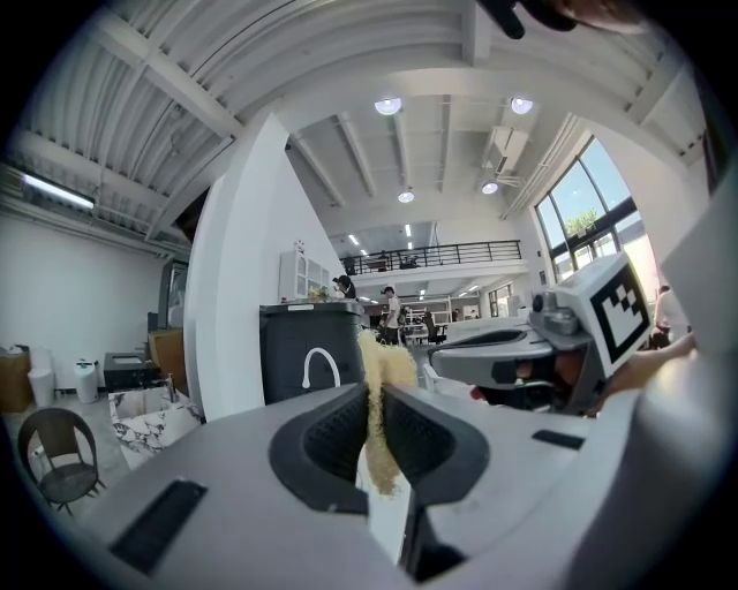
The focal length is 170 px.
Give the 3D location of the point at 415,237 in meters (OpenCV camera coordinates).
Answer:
(1.746, -2.195, 6.422)

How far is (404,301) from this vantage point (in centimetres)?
666.1

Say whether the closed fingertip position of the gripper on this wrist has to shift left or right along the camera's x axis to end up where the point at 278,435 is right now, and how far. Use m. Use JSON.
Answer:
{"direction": "left", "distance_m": 0.041}

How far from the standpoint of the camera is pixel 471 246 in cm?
549.9

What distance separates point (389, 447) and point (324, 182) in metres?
6.821

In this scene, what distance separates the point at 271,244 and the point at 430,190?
6.206 m

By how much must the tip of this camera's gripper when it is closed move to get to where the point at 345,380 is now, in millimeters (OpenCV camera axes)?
(-133, 375, 683)

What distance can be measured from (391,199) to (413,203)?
84.7cm

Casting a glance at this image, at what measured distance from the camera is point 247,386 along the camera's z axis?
0.655m

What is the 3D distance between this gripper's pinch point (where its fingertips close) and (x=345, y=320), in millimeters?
767

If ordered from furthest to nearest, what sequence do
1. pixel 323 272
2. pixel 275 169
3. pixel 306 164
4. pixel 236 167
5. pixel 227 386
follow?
pixel 306 164, pixel 323 272, pixel 275 169, pixel 236 167, pixel 227 386

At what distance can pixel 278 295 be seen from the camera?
85.45 inches

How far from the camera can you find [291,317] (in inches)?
33.41

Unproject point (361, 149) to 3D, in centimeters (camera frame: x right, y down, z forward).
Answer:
(-28.5, -444.7, 436.4)

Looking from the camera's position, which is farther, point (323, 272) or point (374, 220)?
point (374, 220)

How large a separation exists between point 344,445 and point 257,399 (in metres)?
0.934

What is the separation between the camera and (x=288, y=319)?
0.847 meters

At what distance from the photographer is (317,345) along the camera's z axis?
81.8cm

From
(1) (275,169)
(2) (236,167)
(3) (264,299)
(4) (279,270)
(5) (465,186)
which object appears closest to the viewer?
(2) (236,167)

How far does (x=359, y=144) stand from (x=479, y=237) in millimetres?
5044

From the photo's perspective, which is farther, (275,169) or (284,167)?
(284,167)

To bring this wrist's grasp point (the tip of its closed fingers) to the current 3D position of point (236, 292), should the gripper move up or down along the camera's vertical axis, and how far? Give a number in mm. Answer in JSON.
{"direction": "up", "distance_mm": 63}

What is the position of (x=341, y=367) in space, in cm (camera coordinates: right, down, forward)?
(-14.2, 36.0, 80.5)

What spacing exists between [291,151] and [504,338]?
20.884 feet

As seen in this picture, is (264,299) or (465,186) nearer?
(264,299)

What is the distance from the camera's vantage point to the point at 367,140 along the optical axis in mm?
4112

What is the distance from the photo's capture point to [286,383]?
0.793 metres
